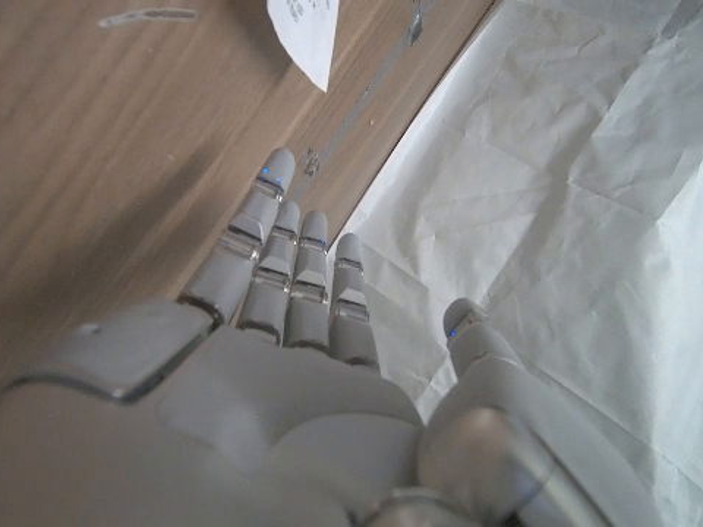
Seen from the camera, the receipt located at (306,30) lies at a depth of 18 centimeters.
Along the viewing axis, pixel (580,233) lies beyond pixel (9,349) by 34 centimeters.
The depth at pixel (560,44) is 52 centimeters.
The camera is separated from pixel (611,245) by 46 centimeters.
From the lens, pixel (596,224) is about 47 centimeters away.
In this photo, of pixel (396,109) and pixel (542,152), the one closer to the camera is pixel (396,109).
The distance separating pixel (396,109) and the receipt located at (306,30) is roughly 25 centimeters.
